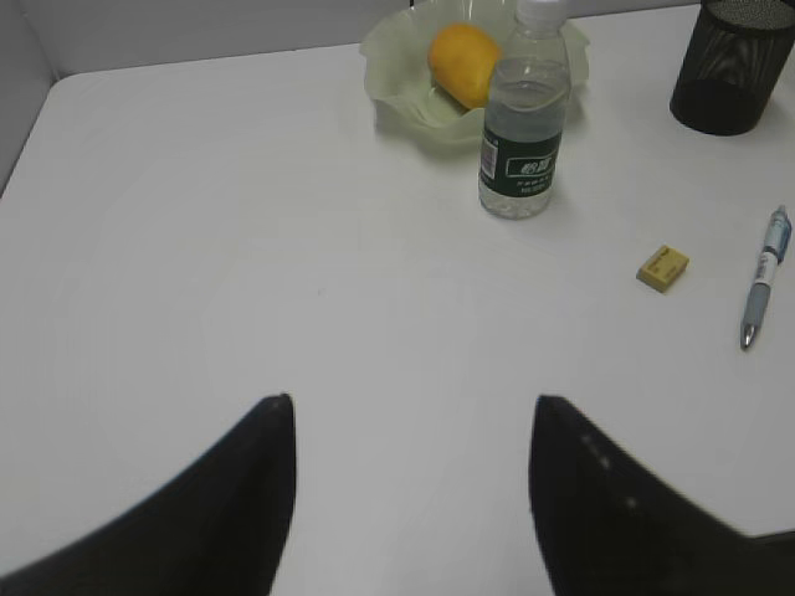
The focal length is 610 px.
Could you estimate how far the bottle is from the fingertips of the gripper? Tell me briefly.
About 0.35 metres.
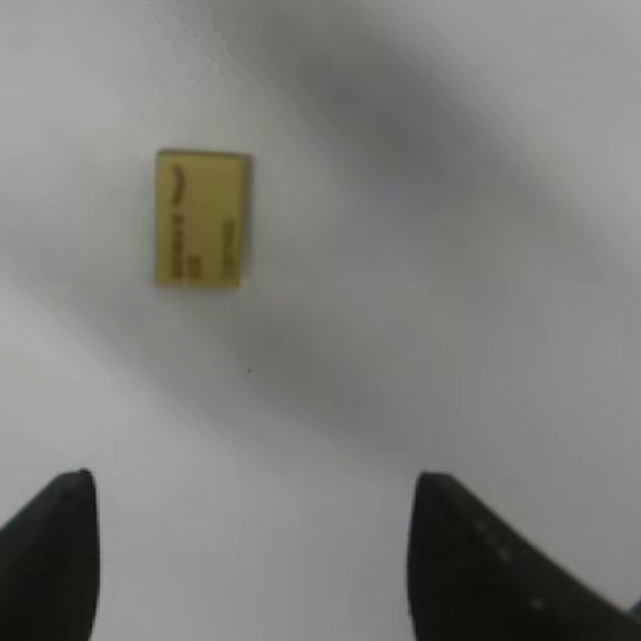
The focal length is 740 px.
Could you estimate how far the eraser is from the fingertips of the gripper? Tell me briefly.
About 0.08 metres.
